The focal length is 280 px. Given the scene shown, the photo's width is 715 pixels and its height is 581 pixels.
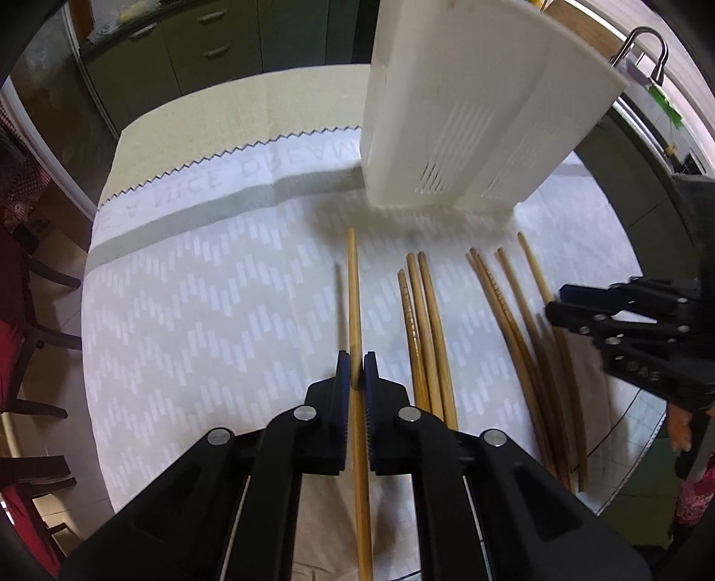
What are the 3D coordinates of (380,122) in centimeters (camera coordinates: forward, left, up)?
(12.4, -1.3, 9.0)

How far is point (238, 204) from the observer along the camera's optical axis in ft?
0.59

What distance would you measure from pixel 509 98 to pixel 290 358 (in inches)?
7.13

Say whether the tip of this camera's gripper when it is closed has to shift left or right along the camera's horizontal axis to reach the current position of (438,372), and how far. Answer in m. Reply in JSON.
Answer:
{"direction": "right", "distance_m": 0.050}

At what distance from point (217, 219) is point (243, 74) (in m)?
1.57

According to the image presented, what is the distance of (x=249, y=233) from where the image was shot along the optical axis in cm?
17.2

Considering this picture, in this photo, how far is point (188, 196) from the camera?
0.18m

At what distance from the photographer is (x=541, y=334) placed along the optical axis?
0.17 metres

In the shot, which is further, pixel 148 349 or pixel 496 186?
pixel 496 186

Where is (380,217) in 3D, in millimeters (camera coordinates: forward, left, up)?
(186, -18, 53)

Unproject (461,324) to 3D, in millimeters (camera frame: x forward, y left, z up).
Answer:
(167, -68, -20)

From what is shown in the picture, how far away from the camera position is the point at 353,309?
147 mm

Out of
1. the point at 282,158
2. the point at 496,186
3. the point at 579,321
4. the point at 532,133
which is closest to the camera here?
the point at 532,133

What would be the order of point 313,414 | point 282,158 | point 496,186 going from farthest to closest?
point 282,158 > point 496,186 > point 313,414

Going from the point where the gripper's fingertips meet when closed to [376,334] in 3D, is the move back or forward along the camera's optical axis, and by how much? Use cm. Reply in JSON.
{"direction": "forward", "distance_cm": 2.9}

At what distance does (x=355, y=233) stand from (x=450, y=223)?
0.242ft

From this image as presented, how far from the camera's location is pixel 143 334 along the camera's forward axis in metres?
0.14

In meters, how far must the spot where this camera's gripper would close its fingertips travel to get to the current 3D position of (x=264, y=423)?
0.06

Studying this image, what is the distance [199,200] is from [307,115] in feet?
0.43

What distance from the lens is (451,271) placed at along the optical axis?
0.585 feet

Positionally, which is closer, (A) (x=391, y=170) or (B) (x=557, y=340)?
(A) (x=391, y=170)

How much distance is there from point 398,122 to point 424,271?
94mm

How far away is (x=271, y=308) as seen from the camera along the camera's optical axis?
15.8 cm

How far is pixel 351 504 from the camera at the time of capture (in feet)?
0.41

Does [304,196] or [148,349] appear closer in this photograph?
[148,349]

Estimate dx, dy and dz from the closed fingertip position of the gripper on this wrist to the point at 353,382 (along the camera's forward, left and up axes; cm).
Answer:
(-0.4, 0.0, -0.7)

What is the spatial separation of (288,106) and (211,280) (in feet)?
0.63
